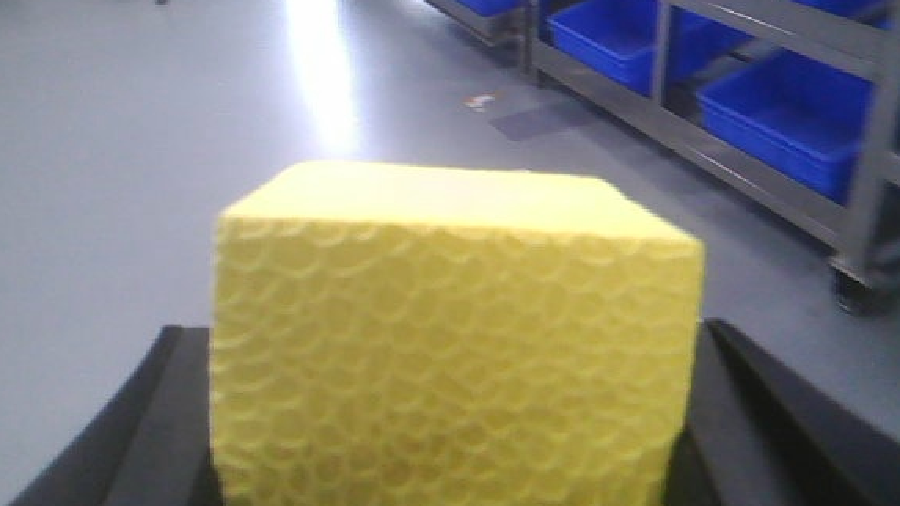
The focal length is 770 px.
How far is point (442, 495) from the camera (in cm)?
8.6
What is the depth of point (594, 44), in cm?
230.6
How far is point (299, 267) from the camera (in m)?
0.080
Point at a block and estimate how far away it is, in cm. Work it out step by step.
Location: (451, 365)
Edges: (211, 364), (691, 364)
Span in the image = 691 − 211 = 480 px
Physical span ≈ 5.3 cm
Distance = focal length × physical span / span in the image = 770 × 5.3 / 480 = 8.5 cm
